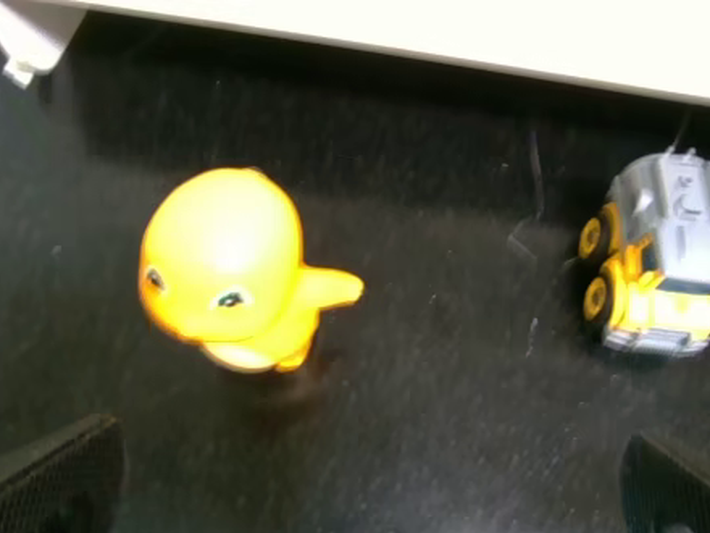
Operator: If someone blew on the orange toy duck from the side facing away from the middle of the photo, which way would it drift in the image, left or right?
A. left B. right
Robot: B.
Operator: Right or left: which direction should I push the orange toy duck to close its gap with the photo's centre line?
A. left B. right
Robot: B.
